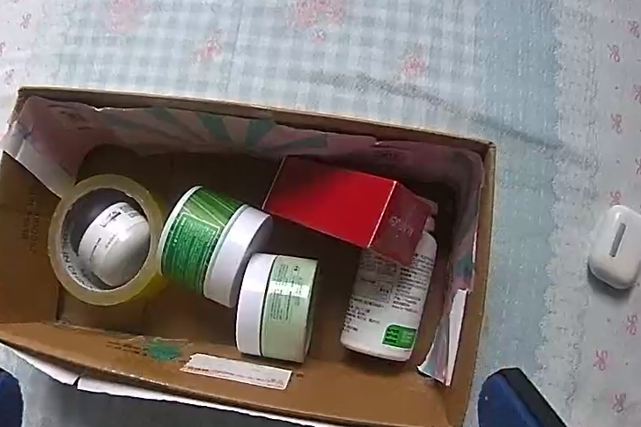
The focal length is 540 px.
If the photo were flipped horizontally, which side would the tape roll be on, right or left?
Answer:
right
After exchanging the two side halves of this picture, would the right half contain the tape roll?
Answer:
yes
